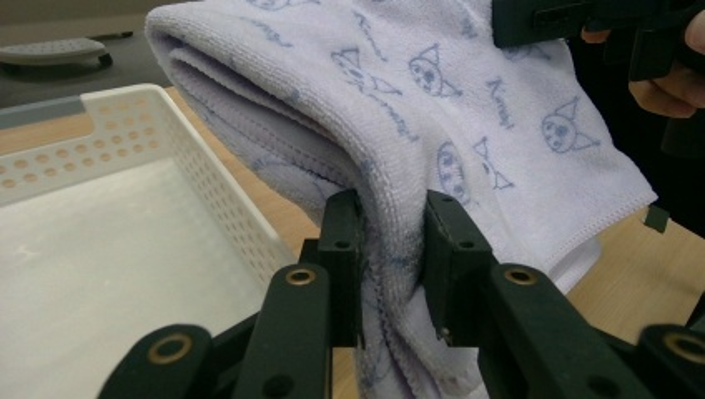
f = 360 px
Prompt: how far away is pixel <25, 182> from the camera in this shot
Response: 13 inches

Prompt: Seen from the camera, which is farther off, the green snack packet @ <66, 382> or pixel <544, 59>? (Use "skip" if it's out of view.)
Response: skip

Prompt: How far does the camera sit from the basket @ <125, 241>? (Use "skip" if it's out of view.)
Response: 12 inches

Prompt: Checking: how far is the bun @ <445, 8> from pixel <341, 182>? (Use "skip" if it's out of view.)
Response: skip

